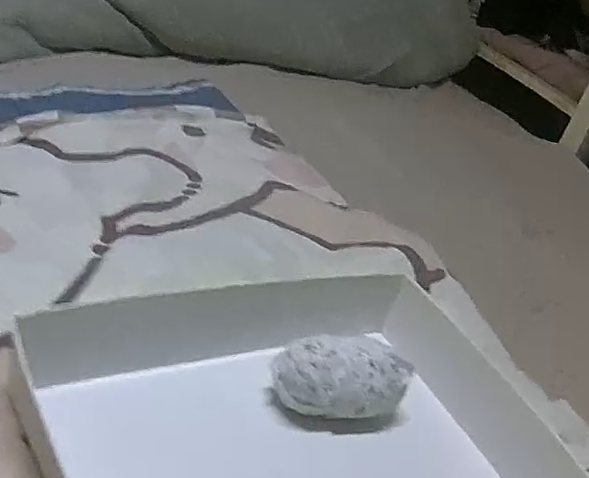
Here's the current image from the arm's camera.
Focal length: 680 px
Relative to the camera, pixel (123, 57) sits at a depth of 82 cm.
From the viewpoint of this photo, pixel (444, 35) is 118 cm away.
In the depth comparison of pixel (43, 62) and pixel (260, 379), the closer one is pixel (260, 379).
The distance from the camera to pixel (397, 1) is 113 cm.
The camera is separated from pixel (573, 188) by 103 cm.
